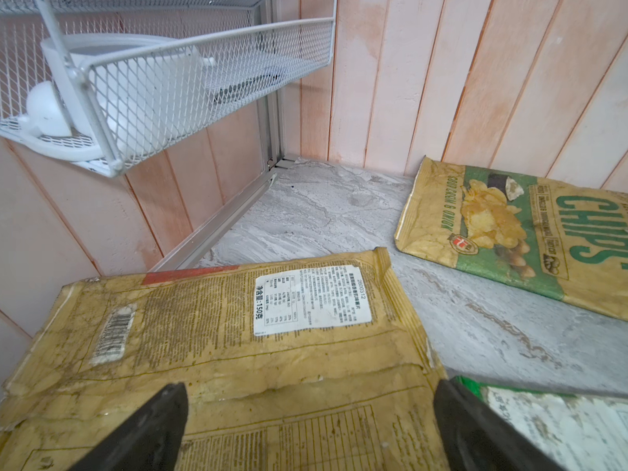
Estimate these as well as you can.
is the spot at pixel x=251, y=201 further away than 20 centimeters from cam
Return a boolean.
true
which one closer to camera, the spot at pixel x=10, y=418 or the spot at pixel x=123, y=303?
the spot at pixel x=10, y=418
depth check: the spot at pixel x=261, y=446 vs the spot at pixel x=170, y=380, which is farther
the spot at pixel x=170, y=380
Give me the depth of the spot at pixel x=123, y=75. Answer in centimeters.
13 centimeters
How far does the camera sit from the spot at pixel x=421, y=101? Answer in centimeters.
37 centimeters
